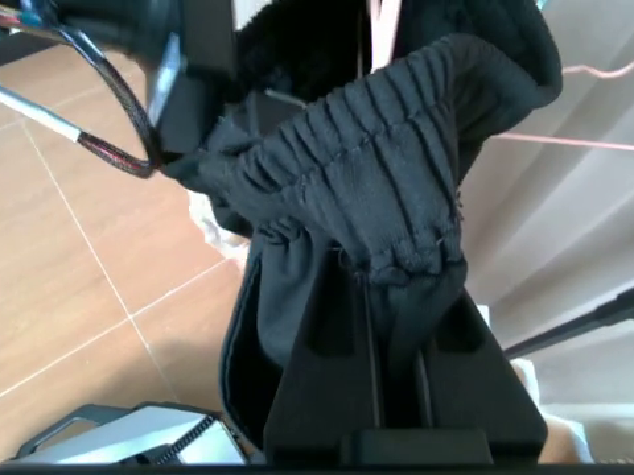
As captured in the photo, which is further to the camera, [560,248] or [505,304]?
[505,304]

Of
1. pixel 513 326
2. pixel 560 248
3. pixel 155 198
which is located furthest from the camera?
pixel 155 198

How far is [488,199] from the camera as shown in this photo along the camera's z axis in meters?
0.930

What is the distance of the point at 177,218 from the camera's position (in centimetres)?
135.3

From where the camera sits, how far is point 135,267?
127.4 cm

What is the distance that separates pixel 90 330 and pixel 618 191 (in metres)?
1.271

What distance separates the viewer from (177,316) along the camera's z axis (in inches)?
48.07

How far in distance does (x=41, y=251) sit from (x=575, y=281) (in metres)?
1.395

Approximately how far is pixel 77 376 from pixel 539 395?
1.249 metres

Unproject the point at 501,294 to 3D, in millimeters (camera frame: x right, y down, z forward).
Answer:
(495, 155, 1109)

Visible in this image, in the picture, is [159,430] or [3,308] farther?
[3,308]

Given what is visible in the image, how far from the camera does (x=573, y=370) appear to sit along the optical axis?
98.1cm

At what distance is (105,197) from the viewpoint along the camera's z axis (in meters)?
1.368

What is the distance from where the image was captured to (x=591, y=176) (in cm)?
63.2

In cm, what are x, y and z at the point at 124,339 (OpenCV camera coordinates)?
(-52.2, 28.0, 118.4)

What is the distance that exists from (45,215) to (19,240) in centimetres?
9.9

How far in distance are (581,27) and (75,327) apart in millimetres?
1309

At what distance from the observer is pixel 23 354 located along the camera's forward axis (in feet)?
3.780

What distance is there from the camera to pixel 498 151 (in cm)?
79.6

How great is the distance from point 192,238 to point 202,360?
1.230 feet

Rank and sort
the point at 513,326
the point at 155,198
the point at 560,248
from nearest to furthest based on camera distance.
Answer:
1. the point at 560,248
2. the point at 513,326
3. the point at 155,198

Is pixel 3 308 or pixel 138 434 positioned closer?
pixel 138 434

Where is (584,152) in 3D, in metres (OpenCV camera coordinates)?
(0.402, -0.128, 0.609)
